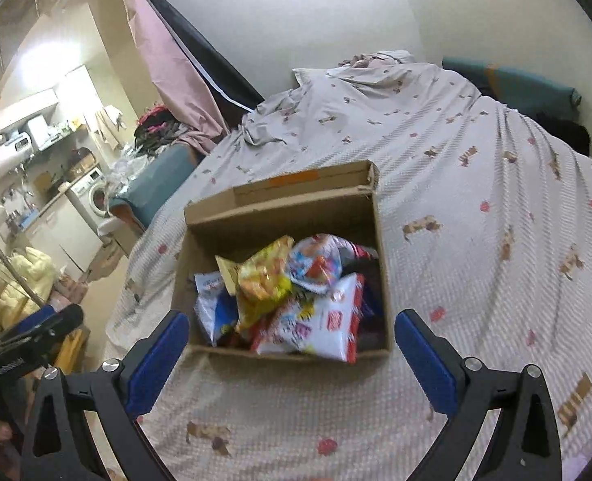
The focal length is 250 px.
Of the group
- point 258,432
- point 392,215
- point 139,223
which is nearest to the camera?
point 258,432

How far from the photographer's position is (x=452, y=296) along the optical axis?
11.17 inches

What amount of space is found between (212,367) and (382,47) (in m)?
1.850

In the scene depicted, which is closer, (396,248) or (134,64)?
(396,248)

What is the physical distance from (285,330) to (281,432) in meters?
0.135

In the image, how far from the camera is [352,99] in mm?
1016

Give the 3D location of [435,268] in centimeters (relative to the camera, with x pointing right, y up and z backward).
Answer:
(20.5, -4.1, -32.7)

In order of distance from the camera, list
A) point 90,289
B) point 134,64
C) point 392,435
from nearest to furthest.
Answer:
1. point 392,435
2. point 134,64
3. point 90,289

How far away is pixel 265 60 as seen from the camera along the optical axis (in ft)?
4.240

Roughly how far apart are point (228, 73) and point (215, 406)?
4.832 ft

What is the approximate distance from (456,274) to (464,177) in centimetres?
23.8

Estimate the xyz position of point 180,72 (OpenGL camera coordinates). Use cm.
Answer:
(-59.6, 87.7, -99.1)

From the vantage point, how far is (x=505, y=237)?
0.278 m

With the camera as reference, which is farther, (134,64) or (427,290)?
(134,64)

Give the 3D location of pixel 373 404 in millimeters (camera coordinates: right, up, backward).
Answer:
(87, -182, -227)

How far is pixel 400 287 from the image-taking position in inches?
13.16

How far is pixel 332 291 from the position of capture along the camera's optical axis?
261 mm

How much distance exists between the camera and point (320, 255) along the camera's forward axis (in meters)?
0.275

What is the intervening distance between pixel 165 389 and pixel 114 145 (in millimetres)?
3117

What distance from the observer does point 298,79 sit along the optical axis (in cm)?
132.6

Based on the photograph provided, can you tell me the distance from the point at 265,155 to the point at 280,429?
82.7cm

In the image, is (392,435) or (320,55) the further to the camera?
(320,55)

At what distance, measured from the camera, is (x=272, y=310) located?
0.279 meters
